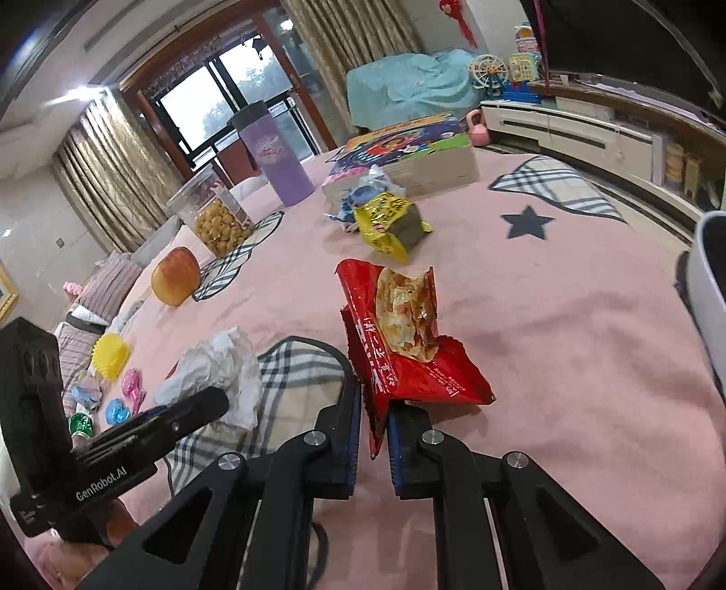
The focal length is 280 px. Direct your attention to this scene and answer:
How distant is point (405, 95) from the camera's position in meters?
1.438

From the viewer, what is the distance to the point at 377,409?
9.4cm

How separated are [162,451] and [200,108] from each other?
14.185 feet

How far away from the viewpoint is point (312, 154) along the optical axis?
3482 millimetres

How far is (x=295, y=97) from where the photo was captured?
9.406ft

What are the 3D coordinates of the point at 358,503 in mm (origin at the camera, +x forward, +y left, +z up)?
(113, 5, -93)

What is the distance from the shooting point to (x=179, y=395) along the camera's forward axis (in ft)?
0.411

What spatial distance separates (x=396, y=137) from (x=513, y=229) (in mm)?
234

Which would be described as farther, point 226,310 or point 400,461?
point 226,310

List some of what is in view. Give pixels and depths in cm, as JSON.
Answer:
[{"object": "red snack bag", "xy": [399, 336], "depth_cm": 10.1}, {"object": "pink tablecloth", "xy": [545, 295], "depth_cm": 14.6}, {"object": "colourful box", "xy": [409, 154], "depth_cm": 27.5}, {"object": "purple tumbler", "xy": [272, 154], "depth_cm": 38.1}, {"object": "apple", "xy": [175, 277], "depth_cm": 35.1}, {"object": "yellow wrapper", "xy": [390, 220], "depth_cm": 20.2}]

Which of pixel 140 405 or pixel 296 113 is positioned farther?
pixel 296 113

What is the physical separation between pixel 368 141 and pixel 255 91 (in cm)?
388.0

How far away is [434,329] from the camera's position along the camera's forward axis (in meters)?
0.107

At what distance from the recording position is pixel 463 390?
96mm

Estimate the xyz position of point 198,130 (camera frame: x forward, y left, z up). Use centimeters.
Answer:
(270.1, 235.7, 250.2)

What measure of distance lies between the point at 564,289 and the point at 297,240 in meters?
0.293

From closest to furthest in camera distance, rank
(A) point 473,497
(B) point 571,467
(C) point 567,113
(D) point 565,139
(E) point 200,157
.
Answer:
1. (A) point 473,497
2. (B) point 571,467
3. (C) point 567,113
4. (D) point 565,139
5. (E) point 200,157

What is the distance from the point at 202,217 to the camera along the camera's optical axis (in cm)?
39.2
